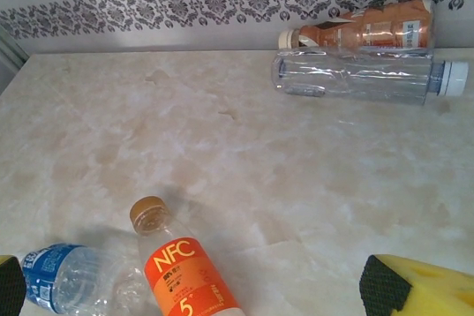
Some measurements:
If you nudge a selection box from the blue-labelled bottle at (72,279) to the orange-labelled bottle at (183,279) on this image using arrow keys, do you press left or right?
right
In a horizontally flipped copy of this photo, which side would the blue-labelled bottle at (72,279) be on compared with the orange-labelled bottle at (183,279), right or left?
right
